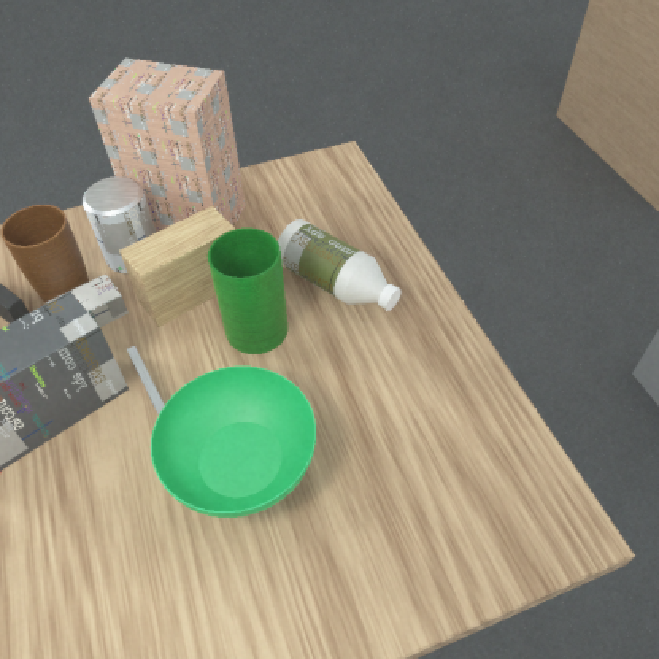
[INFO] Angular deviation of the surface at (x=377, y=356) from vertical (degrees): 90
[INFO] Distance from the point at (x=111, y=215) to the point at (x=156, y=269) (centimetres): 10.2
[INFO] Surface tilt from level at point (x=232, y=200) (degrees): 90
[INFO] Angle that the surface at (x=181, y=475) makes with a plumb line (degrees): 47
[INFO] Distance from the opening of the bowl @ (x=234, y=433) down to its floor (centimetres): 5.2
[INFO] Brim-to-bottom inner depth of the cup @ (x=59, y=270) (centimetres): 10.9
